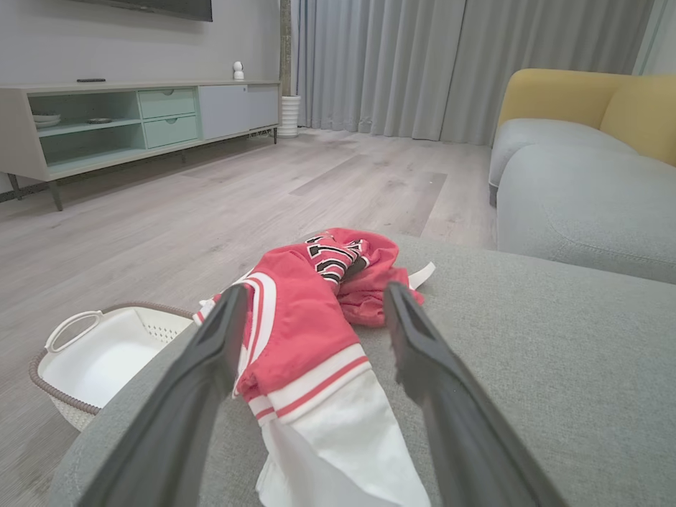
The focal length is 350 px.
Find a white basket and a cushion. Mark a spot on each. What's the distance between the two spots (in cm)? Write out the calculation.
White basket: pixel (81, 371), depth ≈ 62.9 cm
Cushion: pixel (621, 215), depth ≈ 65.9 cm
Difference across the image ≈ 105.9 cm
Depth difference = 65.9 − 62.9 = 3.0 cm
Distance = √(difference across the image² + depth difference²) = √(105.9² + 3.0²) = 105.9 cm
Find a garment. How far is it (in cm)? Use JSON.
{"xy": [308, 387], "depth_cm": 18.9}
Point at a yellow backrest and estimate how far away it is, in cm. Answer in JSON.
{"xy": [659, 105], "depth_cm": 149.2}
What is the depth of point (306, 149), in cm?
297.8
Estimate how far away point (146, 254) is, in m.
1.237
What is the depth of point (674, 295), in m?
0.375
